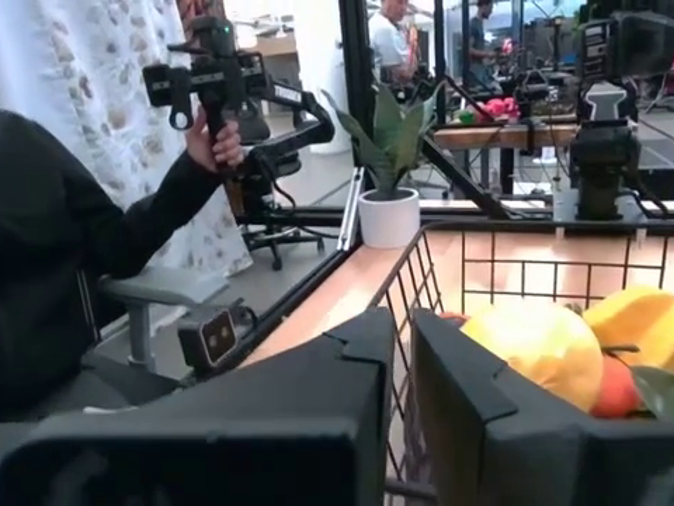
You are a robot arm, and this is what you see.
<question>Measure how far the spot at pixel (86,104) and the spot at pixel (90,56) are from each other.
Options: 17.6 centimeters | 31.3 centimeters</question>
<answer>17.6 centimeters</answer>
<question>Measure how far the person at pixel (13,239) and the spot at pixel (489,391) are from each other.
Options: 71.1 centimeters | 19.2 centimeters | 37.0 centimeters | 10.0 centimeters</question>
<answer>71.1 centimeters</answer>
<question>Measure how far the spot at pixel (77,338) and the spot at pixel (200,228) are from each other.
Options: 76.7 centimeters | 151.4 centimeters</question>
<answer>151.4 centimeters</answer>
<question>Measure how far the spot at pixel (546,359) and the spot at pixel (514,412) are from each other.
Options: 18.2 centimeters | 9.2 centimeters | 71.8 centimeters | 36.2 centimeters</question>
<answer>18.2 centimeters</answer>
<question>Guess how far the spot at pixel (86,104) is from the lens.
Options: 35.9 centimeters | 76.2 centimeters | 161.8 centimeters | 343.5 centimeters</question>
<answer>161.8 centimeters</answer>
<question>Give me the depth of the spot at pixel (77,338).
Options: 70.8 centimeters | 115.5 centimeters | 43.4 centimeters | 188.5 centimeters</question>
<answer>70.8 centimeters</answer>
